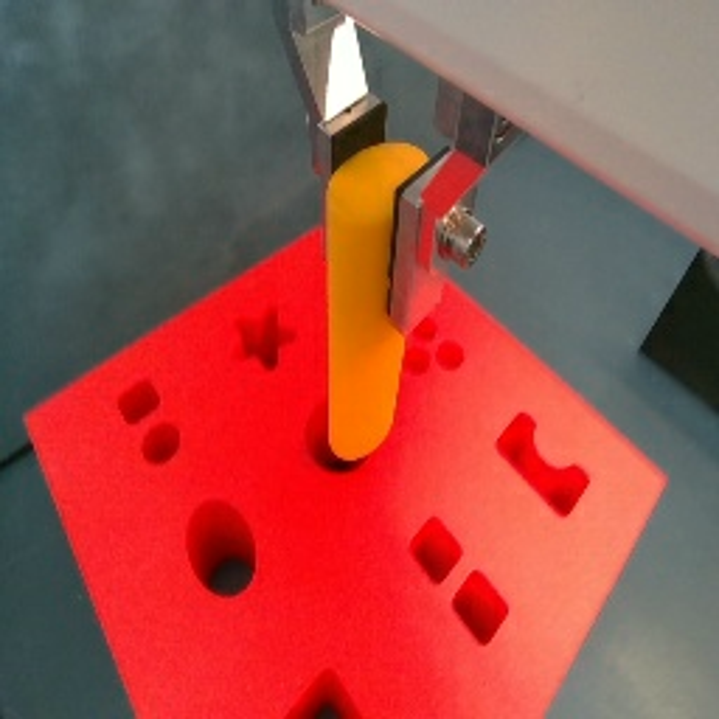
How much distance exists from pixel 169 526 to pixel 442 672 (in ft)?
0.406

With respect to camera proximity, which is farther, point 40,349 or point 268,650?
point 40,349

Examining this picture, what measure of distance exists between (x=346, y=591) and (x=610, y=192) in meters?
0.428

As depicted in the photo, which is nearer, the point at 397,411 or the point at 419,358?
the point at 397,411

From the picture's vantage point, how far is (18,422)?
0.850ft

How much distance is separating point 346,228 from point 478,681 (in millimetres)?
139

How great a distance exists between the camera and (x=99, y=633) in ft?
0.711

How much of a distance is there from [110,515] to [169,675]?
62mm

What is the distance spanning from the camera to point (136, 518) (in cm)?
19.5

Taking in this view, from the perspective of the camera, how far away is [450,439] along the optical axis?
22.4cm

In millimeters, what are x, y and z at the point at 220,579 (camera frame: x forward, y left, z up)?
(230, 69, -86)

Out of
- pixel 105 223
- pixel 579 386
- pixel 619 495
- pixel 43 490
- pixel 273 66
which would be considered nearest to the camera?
pixel 619 495

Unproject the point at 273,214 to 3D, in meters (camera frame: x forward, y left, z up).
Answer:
(0.342, 0.060, 0.086)

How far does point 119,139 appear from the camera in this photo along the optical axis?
284 mm

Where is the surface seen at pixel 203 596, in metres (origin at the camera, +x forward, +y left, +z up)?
(0.180, 0.061, -0.072)

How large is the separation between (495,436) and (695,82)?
0.185 meters

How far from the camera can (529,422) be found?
235 mm

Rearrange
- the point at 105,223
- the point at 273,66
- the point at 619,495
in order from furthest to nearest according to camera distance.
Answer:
1. the point at 273,66
2. the point at 105,223
3. the point at 619,495

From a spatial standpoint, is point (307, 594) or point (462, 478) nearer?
point (307, 594)

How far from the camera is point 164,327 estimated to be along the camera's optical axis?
0.832 ft

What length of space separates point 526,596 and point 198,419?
6.52 inches

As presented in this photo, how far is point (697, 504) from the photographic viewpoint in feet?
0.884

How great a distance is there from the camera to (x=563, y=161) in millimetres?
473
